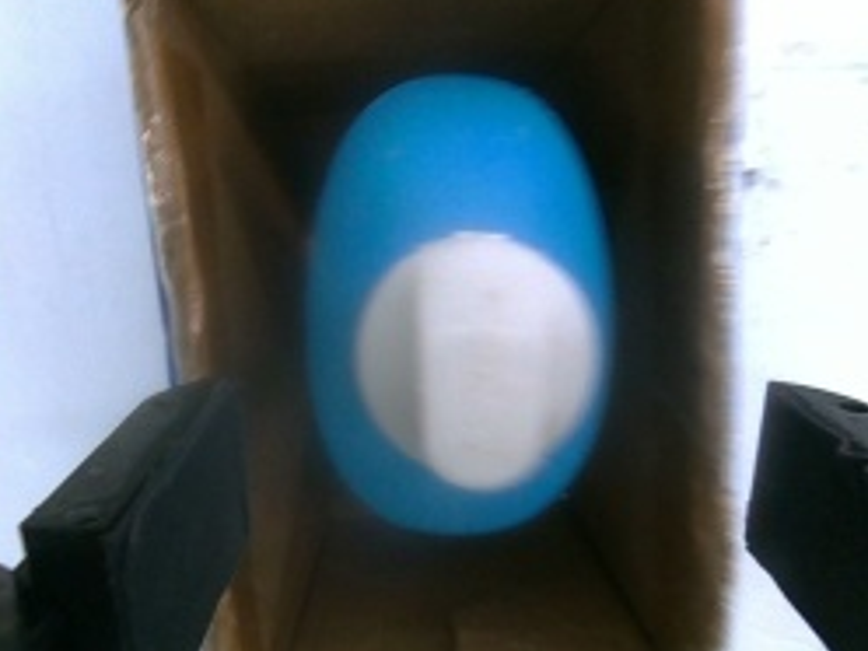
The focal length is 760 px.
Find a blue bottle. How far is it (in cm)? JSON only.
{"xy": [460, 330], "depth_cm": 12.0}
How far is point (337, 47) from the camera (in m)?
0.183
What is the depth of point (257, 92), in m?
0.204
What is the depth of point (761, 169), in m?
0.290
